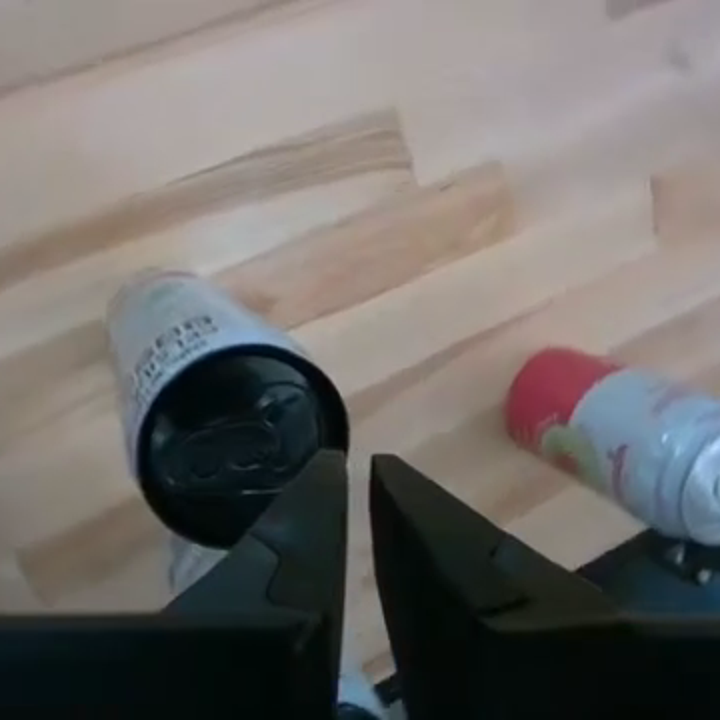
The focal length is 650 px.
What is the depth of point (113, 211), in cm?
27.9
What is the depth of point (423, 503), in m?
0.083
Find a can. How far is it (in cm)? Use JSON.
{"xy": [665, 447], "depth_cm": 27.3}
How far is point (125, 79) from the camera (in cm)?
26.7
